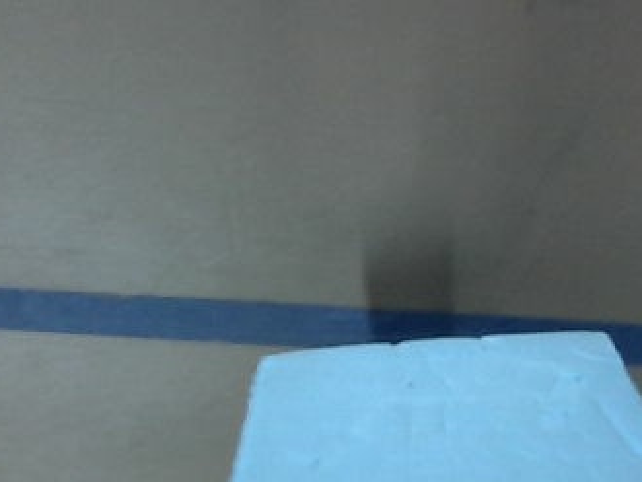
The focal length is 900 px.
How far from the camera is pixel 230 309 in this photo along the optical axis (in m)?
0.190

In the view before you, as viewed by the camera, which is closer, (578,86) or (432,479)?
(432,479)

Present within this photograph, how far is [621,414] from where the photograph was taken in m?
0.123

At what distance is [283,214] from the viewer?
0.600ft

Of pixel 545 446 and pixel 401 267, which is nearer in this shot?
pixel 545 446

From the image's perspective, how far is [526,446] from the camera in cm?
11.8

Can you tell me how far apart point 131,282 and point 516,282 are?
79 millimetres

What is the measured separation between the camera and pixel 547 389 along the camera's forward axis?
0.132 metres

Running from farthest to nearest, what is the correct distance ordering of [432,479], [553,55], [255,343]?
[255,343] > [553,55] > [432,479]

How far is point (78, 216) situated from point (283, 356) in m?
0.059

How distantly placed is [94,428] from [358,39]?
0.336ft

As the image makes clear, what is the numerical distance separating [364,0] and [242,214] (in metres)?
0.048

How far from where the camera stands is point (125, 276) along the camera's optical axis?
19.0 cm

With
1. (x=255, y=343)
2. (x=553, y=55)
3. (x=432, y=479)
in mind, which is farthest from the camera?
(x=255, y=343)

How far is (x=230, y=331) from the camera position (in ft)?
0.629

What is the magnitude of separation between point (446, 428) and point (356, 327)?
0.065 meters

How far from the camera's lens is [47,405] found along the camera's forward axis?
20.1 centimetres

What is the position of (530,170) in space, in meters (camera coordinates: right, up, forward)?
(0.041, 0.014, 0.175)

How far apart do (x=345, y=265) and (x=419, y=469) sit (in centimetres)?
7.3

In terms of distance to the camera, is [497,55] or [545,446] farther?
[497,55]

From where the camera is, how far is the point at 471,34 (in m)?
0.169

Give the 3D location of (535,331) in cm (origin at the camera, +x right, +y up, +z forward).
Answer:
(4.5, -1.9, 18.5)

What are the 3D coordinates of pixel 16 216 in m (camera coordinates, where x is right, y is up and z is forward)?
(-0.062, 0.005, 0.189)
